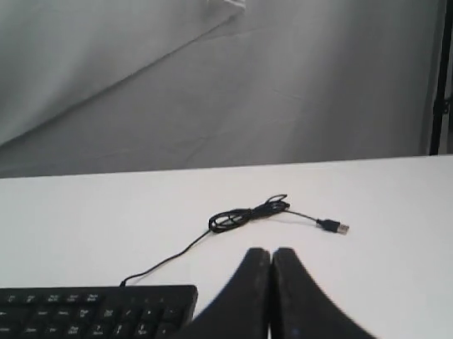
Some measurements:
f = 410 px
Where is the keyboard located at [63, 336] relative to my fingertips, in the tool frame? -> Left 6.7 inches, down 6.7 inches, forward 7.3 inches.
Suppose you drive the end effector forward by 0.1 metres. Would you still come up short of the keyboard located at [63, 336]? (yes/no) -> Yes.
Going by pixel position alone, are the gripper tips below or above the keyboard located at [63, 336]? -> Above.
